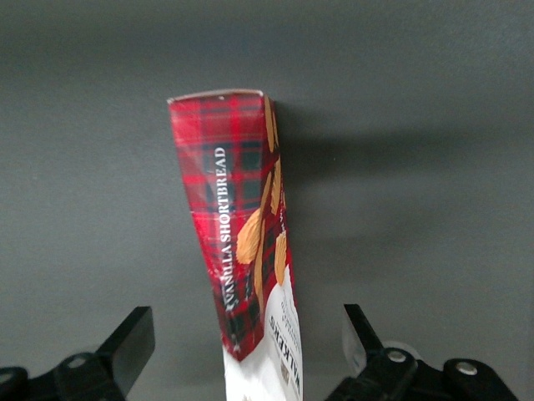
how far to the red cookie box @ (229, 184) from the fingertips
Answer: roughly 69 mm
